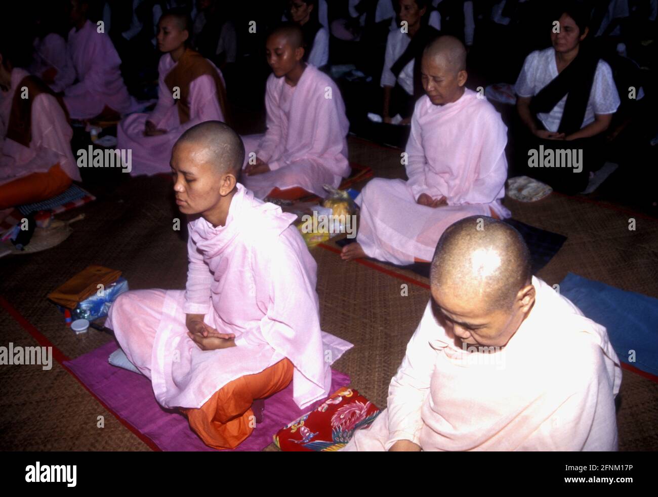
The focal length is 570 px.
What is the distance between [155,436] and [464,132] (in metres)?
2.73

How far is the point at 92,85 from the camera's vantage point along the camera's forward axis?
677 centimetres

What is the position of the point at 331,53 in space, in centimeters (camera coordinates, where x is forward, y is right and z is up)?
(835, 4, 286)

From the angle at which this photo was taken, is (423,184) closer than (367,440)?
No

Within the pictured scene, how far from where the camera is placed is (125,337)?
303cm

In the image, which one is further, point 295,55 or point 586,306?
point 295,55

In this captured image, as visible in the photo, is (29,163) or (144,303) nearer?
(144,303)

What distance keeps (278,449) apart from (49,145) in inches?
142

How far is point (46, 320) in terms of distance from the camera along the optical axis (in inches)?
148

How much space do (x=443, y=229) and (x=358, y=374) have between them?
3.94ft

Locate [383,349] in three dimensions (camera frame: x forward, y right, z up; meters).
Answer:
(3.38, 0.33, -0.60)

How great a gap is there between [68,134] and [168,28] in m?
1.31

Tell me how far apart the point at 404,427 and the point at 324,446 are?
69 cm

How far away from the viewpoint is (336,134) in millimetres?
5035

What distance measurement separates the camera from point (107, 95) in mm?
6871

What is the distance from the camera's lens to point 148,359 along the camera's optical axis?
296 cm

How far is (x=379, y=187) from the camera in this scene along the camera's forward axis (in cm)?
419

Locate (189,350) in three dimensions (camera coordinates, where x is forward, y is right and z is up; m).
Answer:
(2.91, -0.72, -0.52)

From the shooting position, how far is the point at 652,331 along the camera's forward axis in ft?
10.9

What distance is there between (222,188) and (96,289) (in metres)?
1.53

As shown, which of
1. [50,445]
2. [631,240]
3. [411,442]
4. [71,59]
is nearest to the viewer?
[411,442]

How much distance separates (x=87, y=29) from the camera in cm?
679

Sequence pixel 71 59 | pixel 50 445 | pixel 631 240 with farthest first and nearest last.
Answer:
pixel 71 59
pixel 631 240
pixel 50 445
